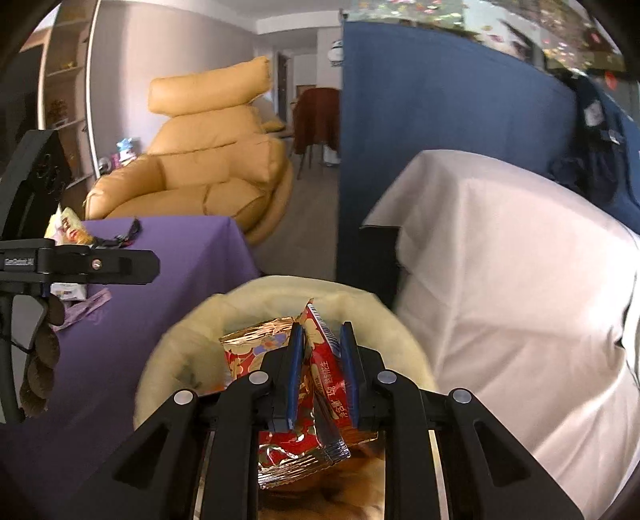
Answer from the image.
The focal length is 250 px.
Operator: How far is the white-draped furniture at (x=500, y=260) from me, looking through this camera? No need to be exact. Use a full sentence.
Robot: Seen from the camera, the white-draped furniture at (x=500, y=260) lies at a depth of 0.24 m.
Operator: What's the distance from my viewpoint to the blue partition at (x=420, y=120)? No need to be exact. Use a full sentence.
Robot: In this image, the depth of the blue partition at (x=420, y=120) is roughly 0.39 m.
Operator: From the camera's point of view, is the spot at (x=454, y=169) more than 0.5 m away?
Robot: nope
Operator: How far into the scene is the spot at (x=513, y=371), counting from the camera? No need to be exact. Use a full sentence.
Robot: Measured from the camera, the spot at (x=513, y=371) is 0.23 m away.
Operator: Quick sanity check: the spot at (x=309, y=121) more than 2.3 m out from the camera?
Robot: nope
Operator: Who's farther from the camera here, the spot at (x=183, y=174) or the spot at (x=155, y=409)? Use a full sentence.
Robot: When the spot at (x=183, y=174) and the spot at (x=155, y=409) are compared by camera distance, the farther is the spot at (x=183, y=174).
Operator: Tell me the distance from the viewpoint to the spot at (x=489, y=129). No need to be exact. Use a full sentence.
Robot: Measured from the camera, the spot at (x=489, y=129) is 0.35 m away.
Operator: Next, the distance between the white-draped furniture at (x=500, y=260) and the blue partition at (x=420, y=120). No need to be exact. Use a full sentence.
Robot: A string stretched from the white-draped furniture at (x=500, y=260) to the blue partition at (x=420, y=120) would measure 0.31 m.
